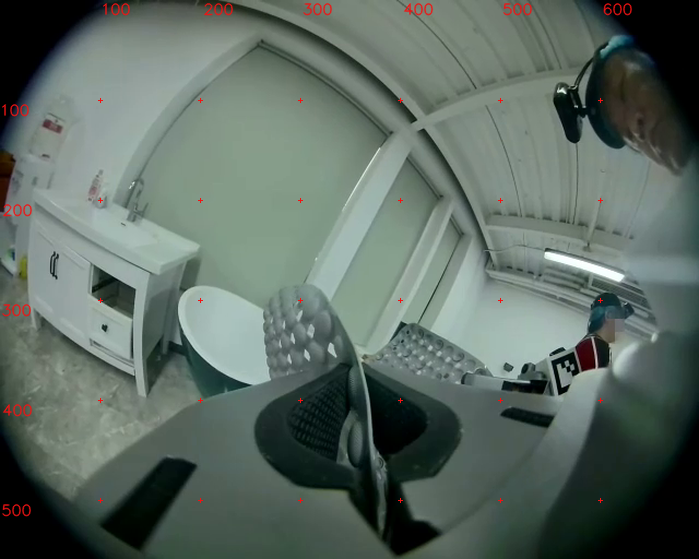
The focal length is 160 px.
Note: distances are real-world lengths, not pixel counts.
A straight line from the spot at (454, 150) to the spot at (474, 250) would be 1.7 m long.
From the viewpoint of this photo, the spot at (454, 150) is 1.3 m away.
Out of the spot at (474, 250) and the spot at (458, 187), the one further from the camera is the spot at (474, 250).
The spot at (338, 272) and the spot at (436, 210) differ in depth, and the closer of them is the spot at (338, 272).
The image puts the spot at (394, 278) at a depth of 1.9 m.
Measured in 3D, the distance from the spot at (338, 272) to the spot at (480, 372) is 1.2 m.
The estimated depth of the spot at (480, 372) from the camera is 0.2 m.
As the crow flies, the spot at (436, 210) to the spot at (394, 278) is 1.1 m.
